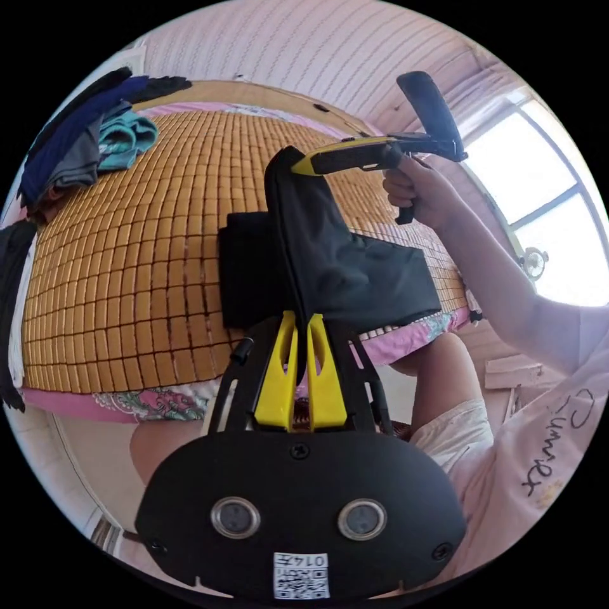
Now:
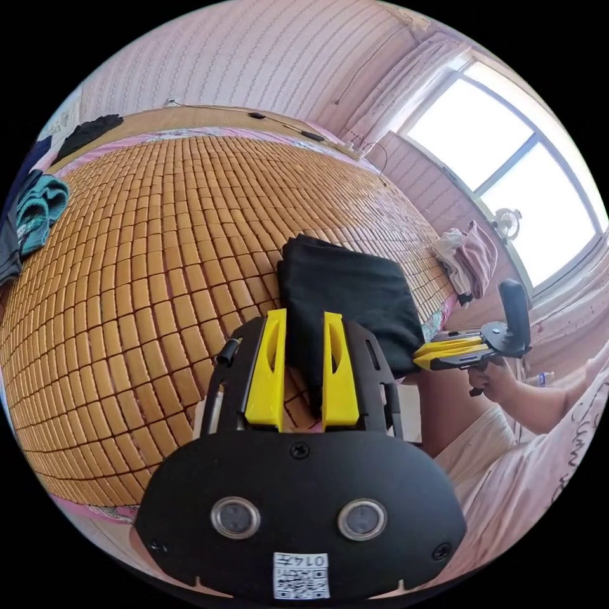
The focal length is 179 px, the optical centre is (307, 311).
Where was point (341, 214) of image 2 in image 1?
[385, 214]
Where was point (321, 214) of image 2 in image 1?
[370, 210]
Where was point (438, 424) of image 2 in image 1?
[428, 401]
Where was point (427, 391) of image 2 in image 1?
[424, 375]
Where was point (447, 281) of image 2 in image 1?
[463, 295]
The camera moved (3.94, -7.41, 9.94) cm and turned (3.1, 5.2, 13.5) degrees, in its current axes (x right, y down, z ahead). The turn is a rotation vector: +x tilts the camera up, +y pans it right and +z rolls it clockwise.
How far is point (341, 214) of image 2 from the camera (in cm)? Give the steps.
In image 1: (385, 214)
Lens distortion: too large to triangulate
Depth by eye ≈ 44.4 cm
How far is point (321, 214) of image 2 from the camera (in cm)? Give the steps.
In image 1: (370, 210)
Lens distortion: too large to triangulate
Depth by eye ≈ 40.2 cm
